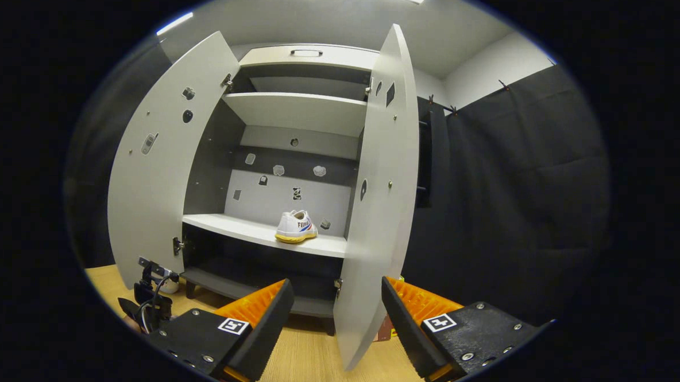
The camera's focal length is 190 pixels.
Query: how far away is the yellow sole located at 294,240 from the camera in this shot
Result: Roughly 41.0 centimeters from the viewpoint.
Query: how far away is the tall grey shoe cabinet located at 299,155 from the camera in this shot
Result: Roughly 70.7 centimeters from the viewpoint.
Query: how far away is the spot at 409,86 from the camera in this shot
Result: Roughly 18.8 centimeters from the viewpoint.
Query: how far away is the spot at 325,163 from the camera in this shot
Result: Roughly 71.4 centimeters from the viewpoint.
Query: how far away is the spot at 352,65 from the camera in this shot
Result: Roughly 47.5 centimeters from the viewpoint.
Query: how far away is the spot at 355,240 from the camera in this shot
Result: Roughly 32.0 centimeters from the viewpoint.
